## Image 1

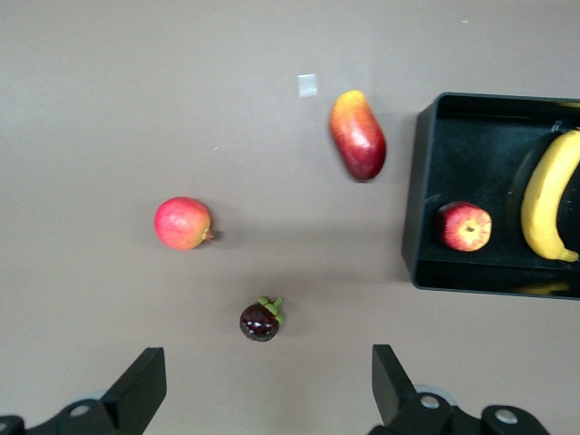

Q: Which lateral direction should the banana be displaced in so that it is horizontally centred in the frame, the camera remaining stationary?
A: left
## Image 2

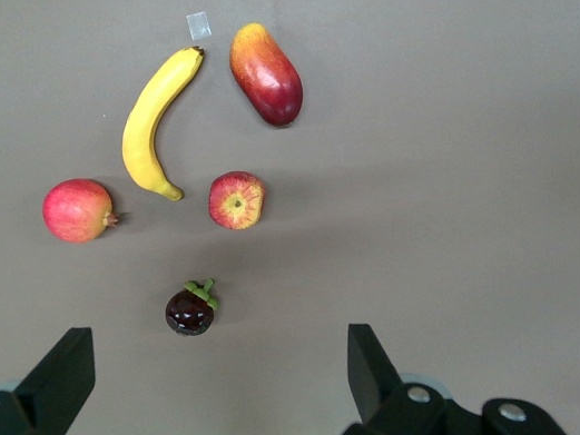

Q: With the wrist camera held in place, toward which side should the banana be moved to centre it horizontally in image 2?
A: right
